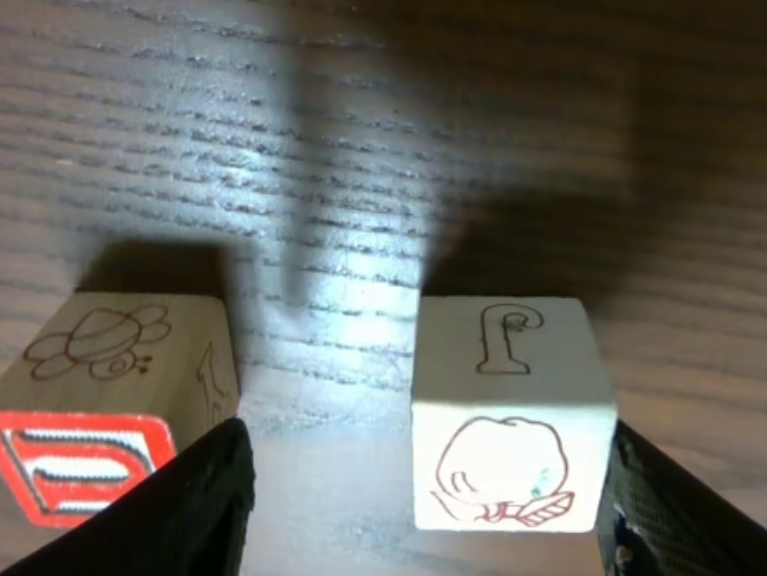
Input: To aim at the pale cream block at (512, 399), where should the TCP go, across and up or down?
Output: 1.5 cm right, 1.8 cm up
Input: wrist camera vertical offset from the gripper axis to the red line drawing at (99, 342)
Output: 1.9 cm up
Input: In the left-right direction, how far is the red line drawing at (99, 342) from the fingers?
Output: 5.3 cm left
Input: Looking down the gripper's axis, how far ahead of the tips is the red line drawing at (99, 342)?
Output: 0.9 cm
